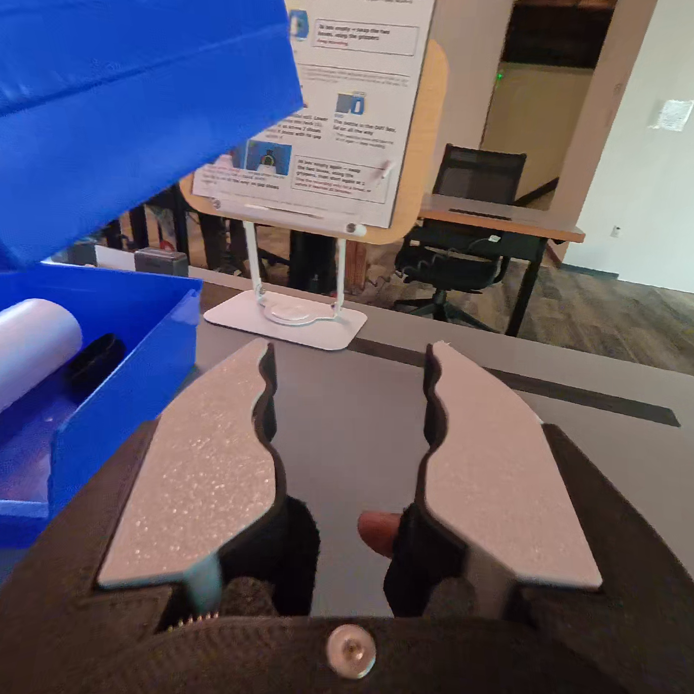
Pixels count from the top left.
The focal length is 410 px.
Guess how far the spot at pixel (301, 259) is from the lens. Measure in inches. The camera's distance to the spot at pixel (301, 259) comes out to 90.8 inches.
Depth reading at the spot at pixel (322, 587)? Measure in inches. Along the camera's viewing axis, the spot at pixel (322, 587) is 10.2 inches out.
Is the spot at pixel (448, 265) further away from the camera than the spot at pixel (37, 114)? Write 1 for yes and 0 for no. 1
